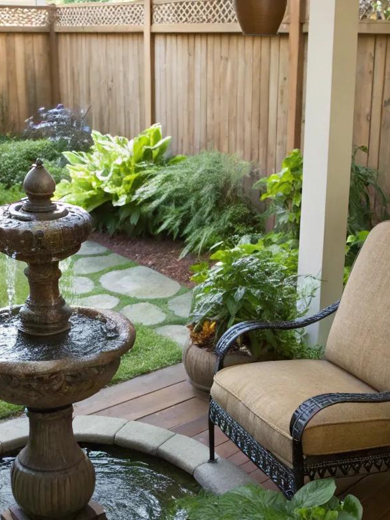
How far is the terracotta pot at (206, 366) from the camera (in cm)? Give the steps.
Opposite edges: (182, 357), (252, 357)
Physical span ~ 33.1 cm
Apparent span = 252 - 182 = 70 px
Focal length ~ 780 px
Distance from the camera = focal length * physical span / apparent span = 780 * 33.1 / 70 = 368.8 cm
